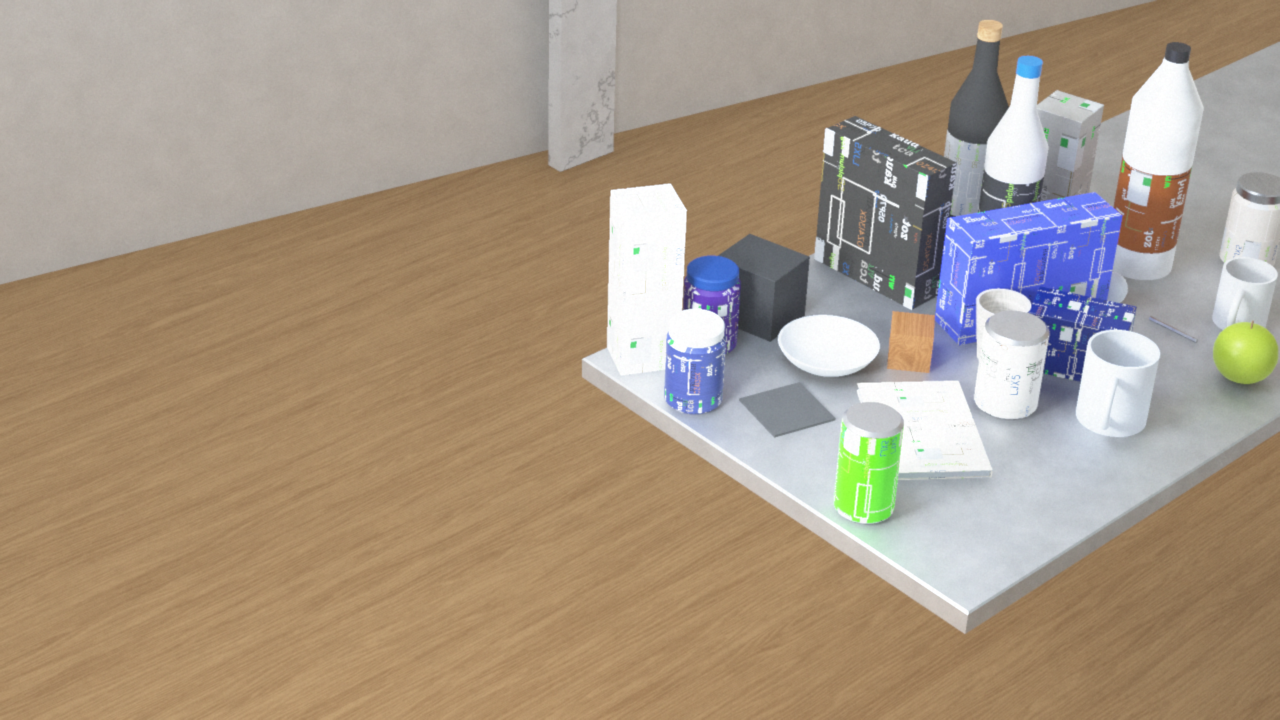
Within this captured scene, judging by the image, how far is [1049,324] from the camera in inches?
95.54

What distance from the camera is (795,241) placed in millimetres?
4510

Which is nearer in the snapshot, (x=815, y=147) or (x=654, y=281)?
(x=654, y=281)

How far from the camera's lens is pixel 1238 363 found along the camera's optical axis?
2.421m

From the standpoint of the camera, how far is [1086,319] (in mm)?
2418

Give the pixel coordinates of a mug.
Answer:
(1117, 383)

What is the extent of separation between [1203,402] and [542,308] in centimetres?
202.9

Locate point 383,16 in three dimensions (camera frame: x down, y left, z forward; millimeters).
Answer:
(-747, 558, 4427)

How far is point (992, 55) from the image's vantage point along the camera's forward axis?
259.6 centimetres

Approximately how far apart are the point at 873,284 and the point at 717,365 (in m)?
0.359

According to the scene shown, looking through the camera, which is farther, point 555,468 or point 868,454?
point 555,468

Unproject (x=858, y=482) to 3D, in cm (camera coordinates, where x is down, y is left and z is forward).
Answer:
(13.1, -23.4, 217.6)

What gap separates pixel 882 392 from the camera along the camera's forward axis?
2403mm

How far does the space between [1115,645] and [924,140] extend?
183.3cm

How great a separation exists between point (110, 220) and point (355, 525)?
3.637 feet

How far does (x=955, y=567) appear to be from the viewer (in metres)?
2.151

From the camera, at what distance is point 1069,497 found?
2.259 m

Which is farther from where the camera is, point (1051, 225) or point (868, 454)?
point (1051, 225)
